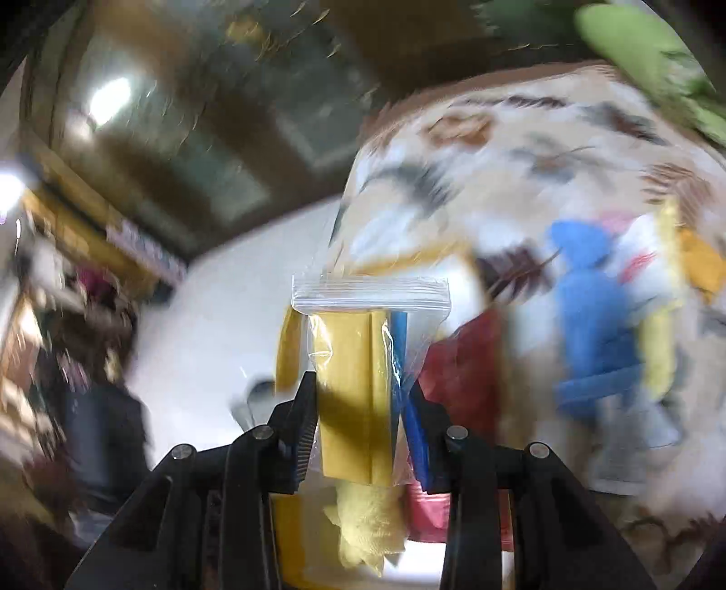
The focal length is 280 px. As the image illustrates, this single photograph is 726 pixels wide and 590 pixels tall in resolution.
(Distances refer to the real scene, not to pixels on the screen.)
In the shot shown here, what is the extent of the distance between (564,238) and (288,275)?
114.7cm

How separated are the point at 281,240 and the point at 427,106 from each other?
1.123 metres

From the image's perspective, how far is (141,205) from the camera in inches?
60.67

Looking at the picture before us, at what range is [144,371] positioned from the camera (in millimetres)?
1895

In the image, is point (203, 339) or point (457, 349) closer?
point (457, 349)

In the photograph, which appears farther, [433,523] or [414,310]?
[433,523]

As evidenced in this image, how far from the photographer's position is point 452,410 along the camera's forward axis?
0.524ft

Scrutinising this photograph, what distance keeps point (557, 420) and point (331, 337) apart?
172 millimetres

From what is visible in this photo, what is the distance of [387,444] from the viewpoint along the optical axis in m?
0.107

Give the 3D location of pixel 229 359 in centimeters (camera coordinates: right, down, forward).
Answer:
(-60.7, 24.3, 118.4)

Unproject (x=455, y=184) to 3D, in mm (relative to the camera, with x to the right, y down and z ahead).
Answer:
(112, -145, 293)

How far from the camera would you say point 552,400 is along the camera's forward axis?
6.33 inches

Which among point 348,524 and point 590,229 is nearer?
point 348,524

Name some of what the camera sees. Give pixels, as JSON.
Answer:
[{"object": "clear zip bag", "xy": [350, 345]}]

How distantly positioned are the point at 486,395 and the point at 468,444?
0.330 feet

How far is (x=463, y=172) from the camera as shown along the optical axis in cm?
30.1

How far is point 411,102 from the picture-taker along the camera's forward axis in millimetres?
495

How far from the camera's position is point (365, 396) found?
4.33 inches
